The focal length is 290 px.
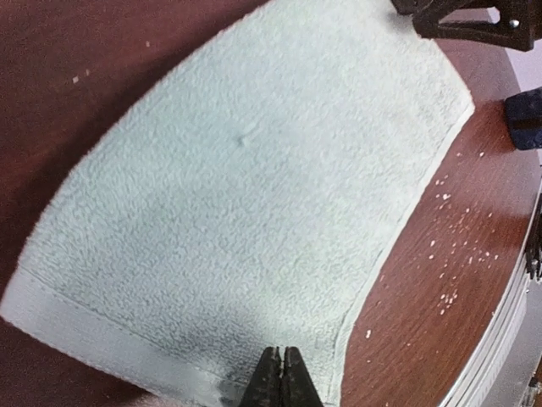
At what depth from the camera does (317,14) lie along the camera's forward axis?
0.422 feet

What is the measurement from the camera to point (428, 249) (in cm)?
18.2

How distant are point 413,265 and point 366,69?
4.99 inches

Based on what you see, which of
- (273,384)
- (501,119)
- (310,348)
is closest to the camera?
(273,384)

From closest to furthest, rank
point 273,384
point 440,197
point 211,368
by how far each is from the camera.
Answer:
point 273,384 < point 211,368 < point 440,197

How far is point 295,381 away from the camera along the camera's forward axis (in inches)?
2.74

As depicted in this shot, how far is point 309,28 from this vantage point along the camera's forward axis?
0.126 meters

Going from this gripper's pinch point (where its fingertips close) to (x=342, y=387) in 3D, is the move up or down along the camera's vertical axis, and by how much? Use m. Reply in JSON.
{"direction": "down", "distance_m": 0.049}

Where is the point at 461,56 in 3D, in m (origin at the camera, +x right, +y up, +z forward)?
(0.207, 0.175, 0.243)

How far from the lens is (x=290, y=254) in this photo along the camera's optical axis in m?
0.120

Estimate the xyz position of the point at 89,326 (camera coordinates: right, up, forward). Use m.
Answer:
(-0.065, -0.039, 0.077)

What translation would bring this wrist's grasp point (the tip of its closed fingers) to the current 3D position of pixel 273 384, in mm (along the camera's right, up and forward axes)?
(-3, 5, -23)

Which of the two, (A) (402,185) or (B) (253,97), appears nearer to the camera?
(B) (253,97)

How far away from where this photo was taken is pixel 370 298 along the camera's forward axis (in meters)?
0.153

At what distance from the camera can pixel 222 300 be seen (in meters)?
0.104

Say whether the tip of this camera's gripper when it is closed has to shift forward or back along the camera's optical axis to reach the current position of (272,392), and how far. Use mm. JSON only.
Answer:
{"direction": "back", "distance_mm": 27}

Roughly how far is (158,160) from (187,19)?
72 mm

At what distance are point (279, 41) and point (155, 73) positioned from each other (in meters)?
0.059

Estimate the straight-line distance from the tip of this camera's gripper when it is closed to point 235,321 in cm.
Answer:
2.4

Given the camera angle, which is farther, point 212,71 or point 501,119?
point 501,119

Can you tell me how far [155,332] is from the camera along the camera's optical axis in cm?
9.0

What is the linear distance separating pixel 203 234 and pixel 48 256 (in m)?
0.058

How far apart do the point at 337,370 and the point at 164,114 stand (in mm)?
149

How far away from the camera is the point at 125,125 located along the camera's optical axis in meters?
0.093

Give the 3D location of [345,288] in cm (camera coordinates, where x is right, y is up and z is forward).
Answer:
(3.3, -3.8, 13.4)

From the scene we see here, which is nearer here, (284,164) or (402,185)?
(284,164)

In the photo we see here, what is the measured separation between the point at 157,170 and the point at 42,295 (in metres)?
0.061
